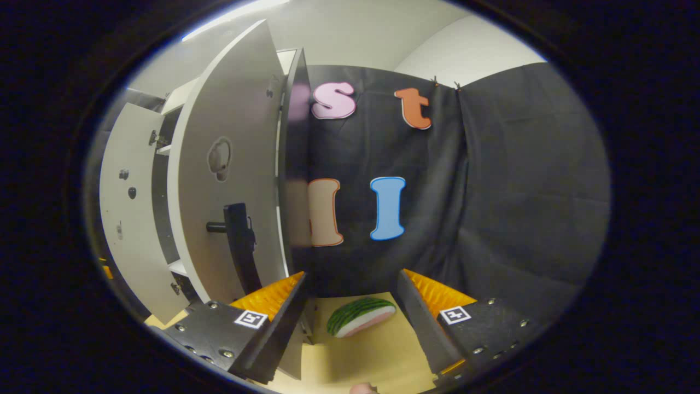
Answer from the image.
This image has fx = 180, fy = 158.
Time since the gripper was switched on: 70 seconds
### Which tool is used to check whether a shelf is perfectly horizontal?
A spirit level

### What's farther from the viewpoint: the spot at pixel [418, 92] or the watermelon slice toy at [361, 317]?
The spot at pixel [418, 92].

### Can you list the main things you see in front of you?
Open cabinet door, colourful letter shapes, black cloth, green striped object, gripper jaws

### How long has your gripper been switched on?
70 seconds

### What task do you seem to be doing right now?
I seem to be reaching toward a green striped object on the surface, perhaps to pick it up.

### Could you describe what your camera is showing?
A fisheye view shows two gripper jaws above a pale yellow surface with a green, white and pink object, an open cabinet door on the left, and coloured letter shapes on black cloth behind.

